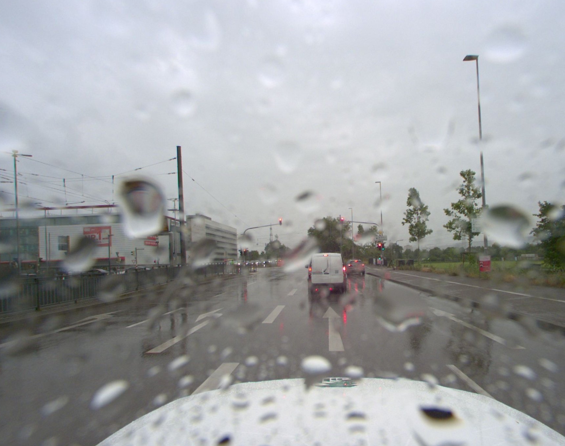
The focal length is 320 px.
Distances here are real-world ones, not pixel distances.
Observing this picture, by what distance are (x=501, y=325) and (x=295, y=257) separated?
8870mm

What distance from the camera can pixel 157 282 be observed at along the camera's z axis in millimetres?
16797

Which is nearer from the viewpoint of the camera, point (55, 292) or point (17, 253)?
point (55, 292)

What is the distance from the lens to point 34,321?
9092 mm

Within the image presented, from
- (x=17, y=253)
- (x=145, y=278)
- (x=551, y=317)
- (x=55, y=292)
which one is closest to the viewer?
(x=551, y=317)

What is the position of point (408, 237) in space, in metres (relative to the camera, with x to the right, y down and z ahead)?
(15.49, 1.71, 37.25)

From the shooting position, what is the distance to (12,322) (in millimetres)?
8517

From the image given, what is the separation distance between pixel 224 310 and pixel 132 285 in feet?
23.1

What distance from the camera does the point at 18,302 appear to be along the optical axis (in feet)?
31.2

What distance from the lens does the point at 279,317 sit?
814cm

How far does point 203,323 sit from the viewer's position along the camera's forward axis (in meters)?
7.82

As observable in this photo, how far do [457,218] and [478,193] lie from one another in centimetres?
217

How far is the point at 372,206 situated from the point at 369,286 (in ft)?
32.1

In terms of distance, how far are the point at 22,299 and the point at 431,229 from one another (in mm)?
30166

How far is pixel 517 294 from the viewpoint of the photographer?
31.0ft

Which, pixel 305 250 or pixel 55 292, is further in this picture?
pixel 305 250

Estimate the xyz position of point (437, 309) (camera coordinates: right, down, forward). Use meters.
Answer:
(4.39, 2.41, 8.28)

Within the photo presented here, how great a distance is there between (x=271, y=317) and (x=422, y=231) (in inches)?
1052

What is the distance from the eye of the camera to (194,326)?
7400 mm

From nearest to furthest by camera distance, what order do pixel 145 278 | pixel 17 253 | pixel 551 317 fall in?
pixel 551 317 < pixel 145 278 < pixel 17 253

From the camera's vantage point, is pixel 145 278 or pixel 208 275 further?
pixel 208 275

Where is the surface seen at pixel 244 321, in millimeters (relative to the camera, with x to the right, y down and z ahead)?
(-922, 2412, 7849)

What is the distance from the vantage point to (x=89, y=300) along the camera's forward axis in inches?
481
